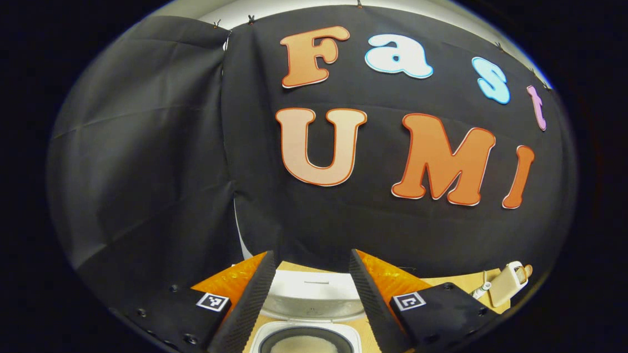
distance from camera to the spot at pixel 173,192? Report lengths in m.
Roughly 0.50 m.
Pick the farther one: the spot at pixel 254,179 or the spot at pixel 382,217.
The spot at pixel 254,179.
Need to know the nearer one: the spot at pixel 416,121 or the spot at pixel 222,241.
The spot at pixel 416,121.
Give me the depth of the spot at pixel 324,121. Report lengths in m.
Roughly 0.57 m.
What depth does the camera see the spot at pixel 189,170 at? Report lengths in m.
Roughly 0.57 m.
